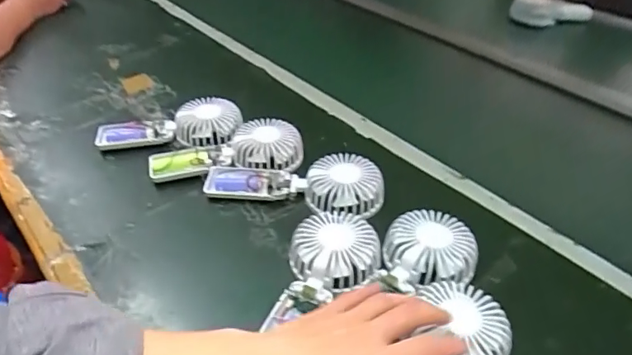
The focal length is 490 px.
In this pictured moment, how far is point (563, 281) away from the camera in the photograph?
18.79 inches

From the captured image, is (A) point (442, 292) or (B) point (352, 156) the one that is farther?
(B) point (352, 156)

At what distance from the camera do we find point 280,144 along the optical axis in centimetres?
60.1

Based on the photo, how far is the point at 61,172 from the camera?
0.621 metres

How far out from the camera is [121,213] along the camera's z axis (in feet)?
1.775

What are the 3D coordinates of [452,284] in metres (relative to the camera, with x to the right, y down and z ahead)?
(0.123, 0.096, 0.440)

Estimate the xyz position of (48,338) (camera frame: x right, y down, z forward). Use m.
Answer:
(-0.156, 0.094, 0.286)

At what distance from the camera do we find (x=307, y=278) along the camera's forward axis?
1.491ft

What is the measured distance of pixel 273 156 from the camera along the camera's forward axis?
597 mm

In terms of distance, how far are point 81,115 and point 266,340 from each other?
19.98 inches

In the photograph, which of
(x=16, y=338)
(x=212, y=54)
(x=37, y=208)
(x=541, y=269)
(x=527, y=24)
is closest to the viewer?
(x=16, y=338)

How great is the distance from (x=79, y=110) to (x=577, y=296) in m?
0.672

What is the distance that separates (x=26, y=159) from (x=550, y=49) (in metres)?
1.077

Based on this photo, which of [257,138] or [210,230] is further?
[257,138]

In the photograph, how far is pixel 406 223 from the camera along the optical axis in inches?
19.21

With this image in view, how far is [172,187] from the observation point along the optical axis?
571mm

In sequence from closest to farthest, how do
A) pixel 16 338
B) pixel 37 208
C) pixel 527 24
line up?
pixel 16 338 < pixel 37 208 < pixel 527 24

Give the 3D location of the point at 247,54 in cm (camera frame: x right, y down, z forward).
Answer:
(-11.2, -20.1, 80.0)

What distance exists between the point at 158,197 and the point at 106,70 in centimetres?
31.2

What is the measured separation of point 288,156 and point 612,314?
372mm

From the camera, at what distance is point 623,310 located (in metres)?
0.450

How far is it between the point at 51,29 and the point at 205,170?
1.699 ft

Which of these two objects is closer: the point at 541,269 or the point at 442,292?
the point at 442,292
